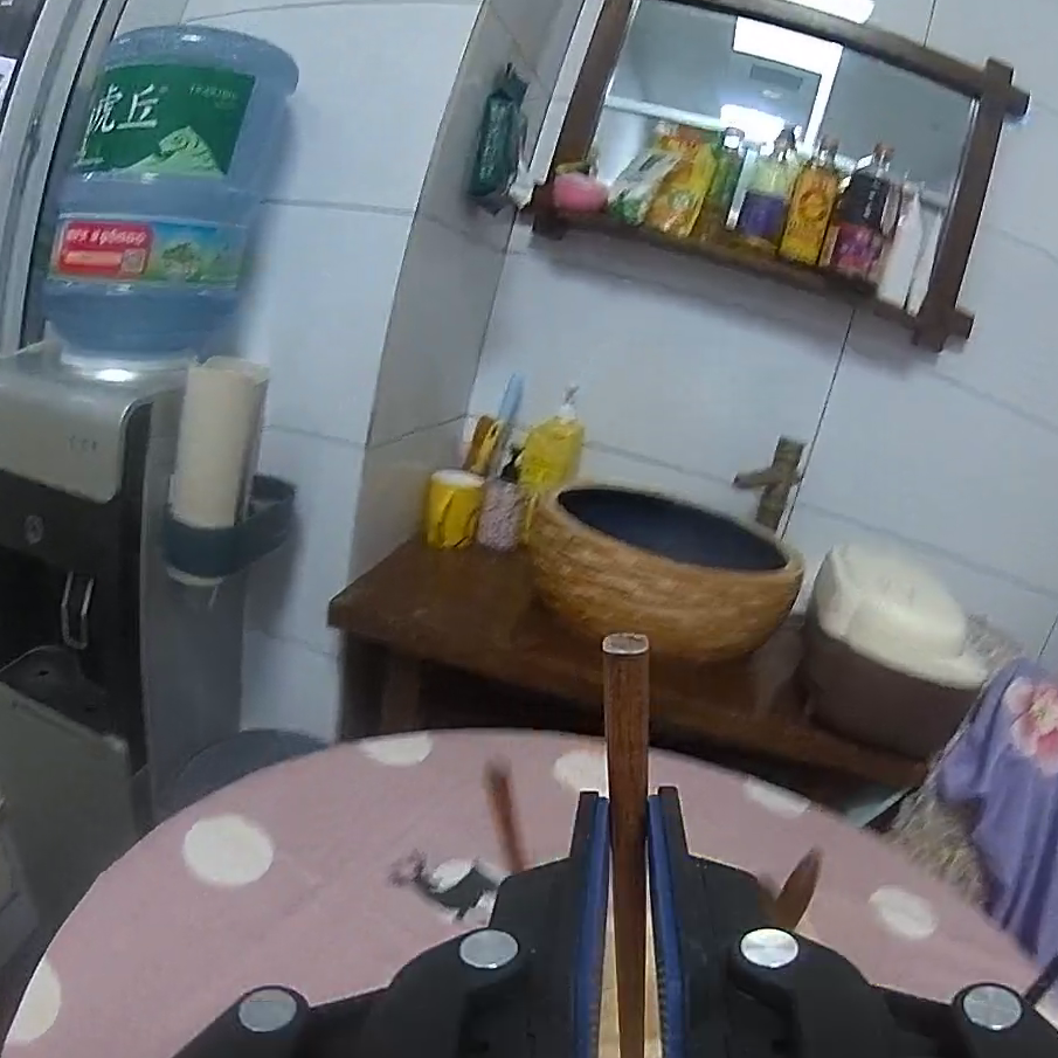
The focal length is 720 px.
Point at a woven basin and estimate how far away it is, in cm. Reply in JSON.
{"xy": [675, 573], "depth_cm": 83.4}
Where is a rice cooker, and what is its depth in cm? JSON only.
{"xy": [896, 672], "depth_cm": 78.8}
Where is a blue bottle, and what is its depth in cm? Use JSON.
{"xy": [161, 193], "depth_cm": 52.7}
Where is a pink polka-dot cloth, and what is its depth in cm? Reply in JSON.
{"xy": [318, 873], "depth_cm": 46.3}
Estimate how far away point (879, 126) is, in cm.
95.6
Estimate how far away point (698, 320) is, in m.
1.12
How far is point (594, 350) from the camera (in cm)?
115.6
